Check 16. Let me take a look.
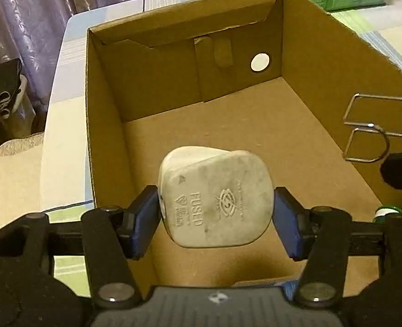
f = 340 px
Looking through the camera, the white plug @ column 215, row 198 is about 5.6 inches away.
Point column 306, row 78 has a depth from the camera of 13.9 inches.
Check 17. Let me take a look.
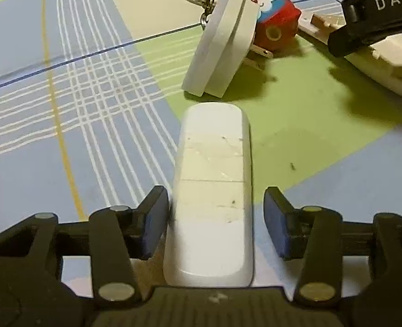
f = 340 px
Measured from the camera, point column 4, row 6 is 12.7 inches away.
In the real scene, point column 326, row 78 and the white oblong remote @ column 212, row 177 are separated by 5.5 inches, point to point.
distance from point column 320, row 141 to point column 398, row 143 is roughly 2.3 inches
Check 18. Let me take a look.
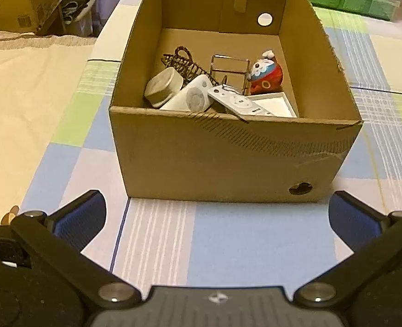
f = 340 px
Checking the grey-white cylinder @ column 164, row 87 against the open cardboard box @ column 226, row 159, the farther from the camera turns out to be the grey-white cylinder.
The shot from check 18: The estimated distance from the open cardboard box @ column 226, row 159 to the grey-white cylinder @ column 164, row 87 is 6.1 inches.
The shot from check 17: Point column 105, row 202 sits 7.2 inches from the camera.
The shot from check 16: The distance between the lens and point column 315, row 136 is 13.7 inches.
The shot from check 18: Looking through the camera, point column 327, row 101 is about 13.6 inches away.
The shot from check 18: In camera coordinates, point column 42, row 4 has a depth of 43.4 inches.
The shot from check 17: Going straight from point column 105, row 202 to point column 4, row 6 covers 11.9 inches.
